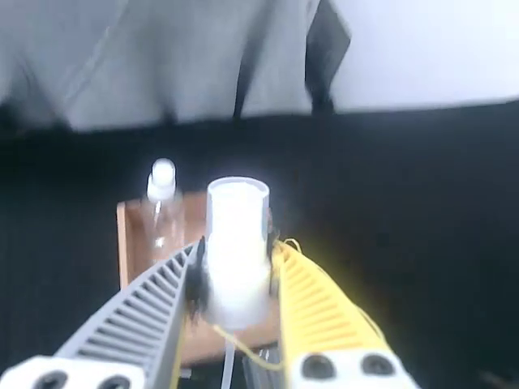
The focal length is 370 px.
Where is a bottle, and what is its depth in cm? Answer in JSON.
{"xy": [163, 210], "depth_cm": 39.6}
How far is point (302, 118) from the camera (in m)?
0.56
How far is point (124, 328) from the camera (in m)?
0.09
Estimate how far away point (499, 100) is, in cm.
66.9
